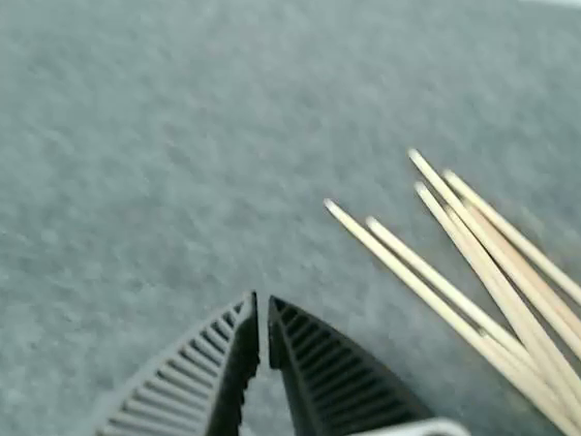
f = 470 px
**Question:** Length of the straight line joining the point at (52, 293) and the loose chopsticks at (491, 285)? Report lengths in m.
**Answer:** Best guess: 0.178 m.

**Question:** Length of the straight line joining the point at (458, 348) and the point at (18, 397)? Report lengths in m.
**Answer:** Best guess: 0.167 m.

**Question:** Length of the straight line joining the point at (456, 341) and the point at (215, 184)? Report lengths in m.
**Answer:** Best guess: 0.125 m.

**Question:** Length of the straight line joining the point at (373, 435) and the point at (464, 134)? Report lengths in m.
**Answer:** Best guess: 0.196 m.

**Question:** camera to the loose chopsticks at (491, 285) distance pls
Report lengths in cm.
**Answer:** Roughly 18.6 cm.

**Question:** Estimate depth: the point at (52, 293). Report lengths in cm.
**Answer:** It's 19.6 cm away.

